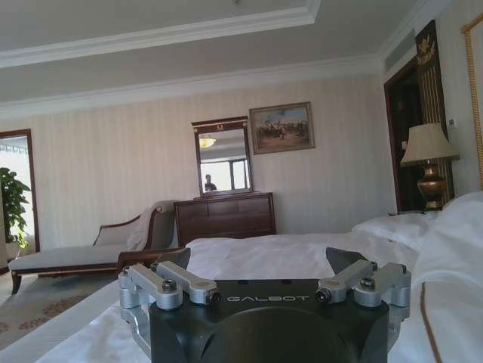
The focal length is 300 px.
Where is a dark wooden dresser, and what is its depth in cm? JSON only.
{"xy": [235, 215], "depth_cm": 340.8}
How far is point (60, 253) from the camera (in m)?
3.426
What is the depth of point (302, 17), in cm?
285.5
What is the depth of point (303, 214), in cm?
380.6
